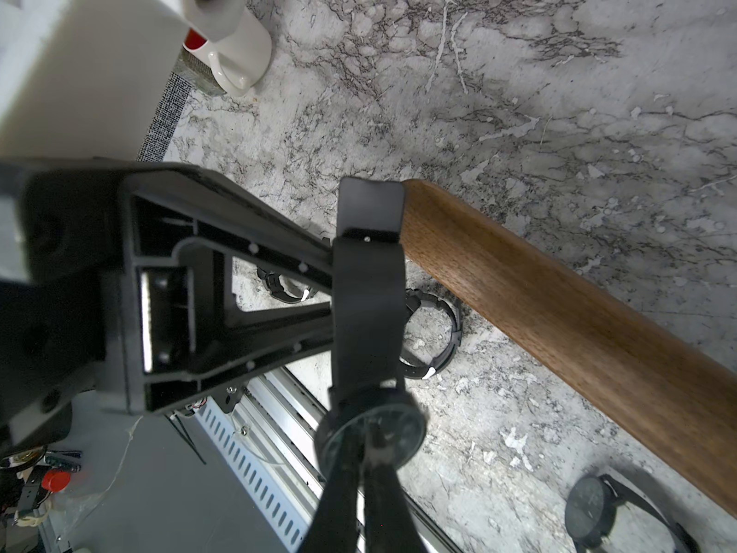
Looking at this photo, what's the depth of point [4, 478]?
22.2 inches
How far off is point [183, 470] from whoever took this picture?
16.9 inches
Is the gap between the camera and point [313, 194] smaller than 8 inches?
no
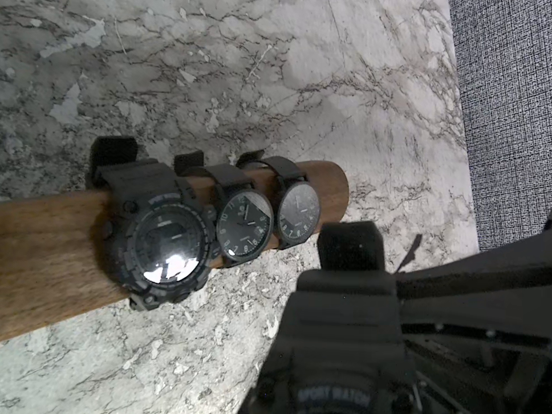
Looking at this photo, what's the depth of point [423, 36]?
22.7 inches
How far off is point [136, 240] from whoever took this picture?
6.9 inches
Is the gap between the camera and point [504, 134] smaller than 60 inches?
yes
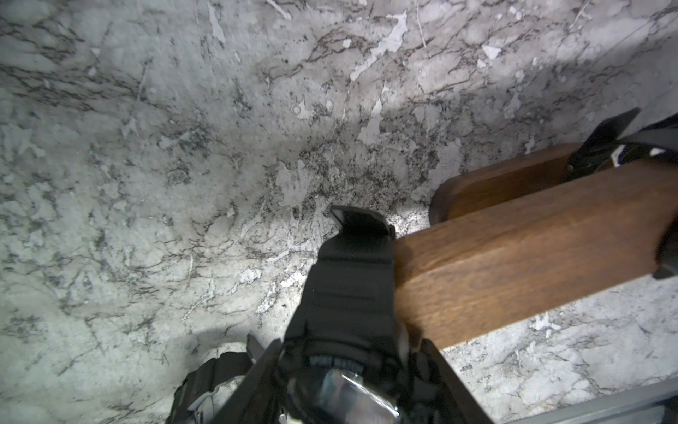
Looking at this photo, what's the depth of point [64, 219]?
5.6 inches
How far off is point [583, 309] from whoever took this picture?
8.1 inches
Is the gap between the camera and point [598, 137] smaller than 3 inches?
no
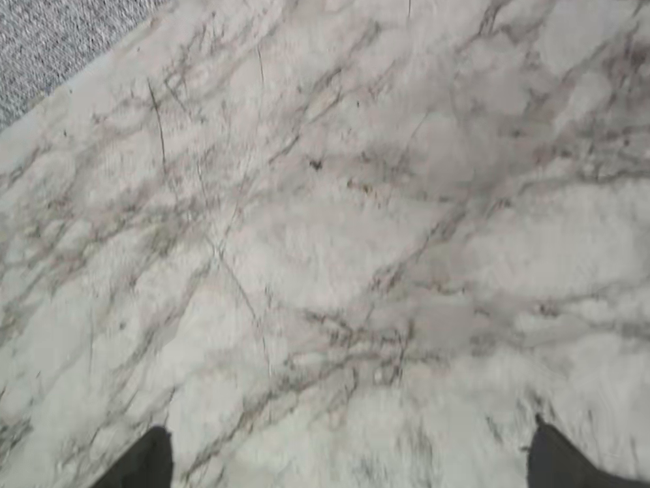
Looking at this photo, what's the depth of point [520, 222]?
9.3 inches
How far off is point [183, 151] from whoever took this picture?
14.7 inches
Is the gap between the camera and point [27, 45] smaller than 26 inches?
yes
